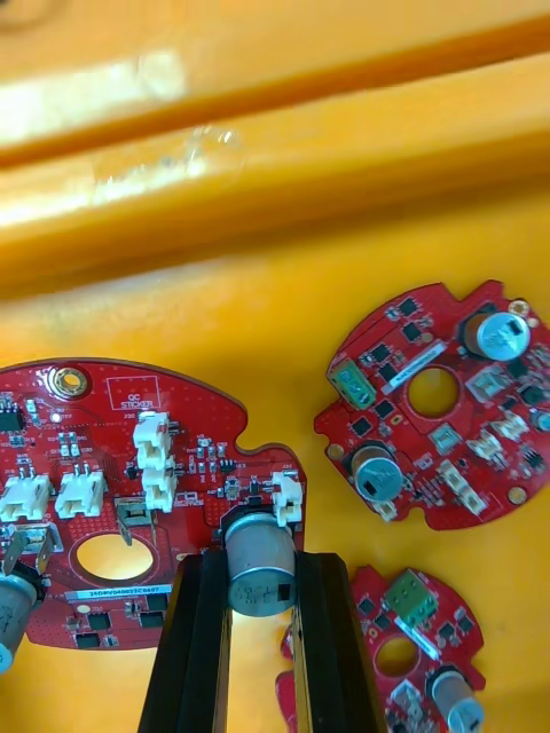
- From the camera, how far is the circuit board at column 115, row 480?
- 4.3 inches
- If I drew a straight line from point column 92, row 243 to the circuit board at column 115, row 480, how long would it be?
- 2.4 inches
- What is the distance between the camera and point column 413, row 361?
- 6.4 inches
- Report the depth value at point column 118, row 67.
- 3.6 inches
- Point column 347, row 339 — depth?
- 6.5 inches
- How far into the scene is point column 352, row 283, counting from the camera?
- 6.4 inches
